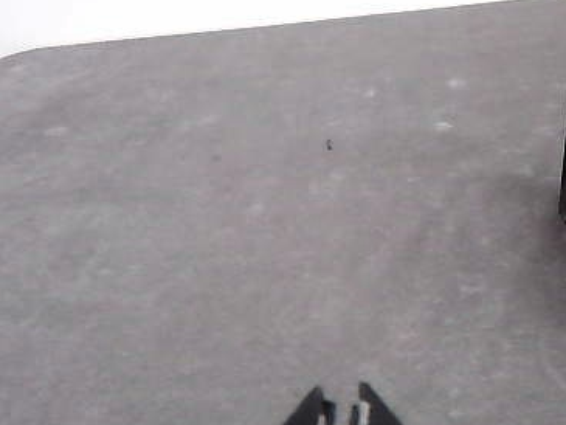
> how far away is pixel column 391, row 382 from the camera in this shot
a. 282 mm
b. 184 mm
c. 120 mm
a
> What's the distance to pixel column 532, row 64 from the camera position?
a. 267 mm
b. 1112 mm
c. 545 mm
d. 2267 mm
c
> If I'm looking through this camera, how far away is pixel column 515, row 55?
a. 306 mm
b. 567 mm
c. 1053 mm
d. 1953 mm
b
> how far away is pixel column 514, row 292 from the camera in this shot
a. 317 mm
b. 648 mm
a
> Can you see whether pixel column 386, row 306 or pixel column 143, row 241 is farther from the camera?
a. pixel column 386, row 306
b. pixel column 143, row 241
b
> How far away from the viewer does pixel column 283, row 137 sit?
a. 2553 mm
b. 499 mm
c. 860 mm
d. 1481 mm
b
